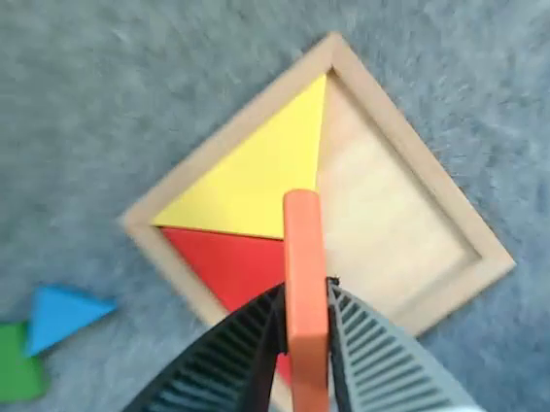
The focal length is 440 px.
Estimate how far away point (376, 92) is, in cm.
18.2
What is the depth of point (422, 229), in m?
0.19
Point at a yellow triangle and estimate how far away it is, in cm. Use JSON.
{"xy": [258, 175], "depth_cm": 18.8}
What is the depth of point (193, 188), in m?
0.19
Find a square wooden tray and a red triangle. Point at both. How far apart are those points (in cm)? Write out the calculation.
Square wooden tray: pixel (424, 160), depth: about 18.5 cm
Red triangle: pixel (227, 266), depth: about 19.5 cm
Offset across the image: about 9.6 cm
Depth offset = 19.5 - 18.5 = 1.0 cm
Distance = sqrt(offset across the image^2 + depth offset^2) = sqrt(9.6^2 + 1.0^2) = 9.7 cm
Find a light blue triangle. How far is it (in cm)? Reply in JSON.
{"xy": [64, 309], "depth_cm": 20.1}
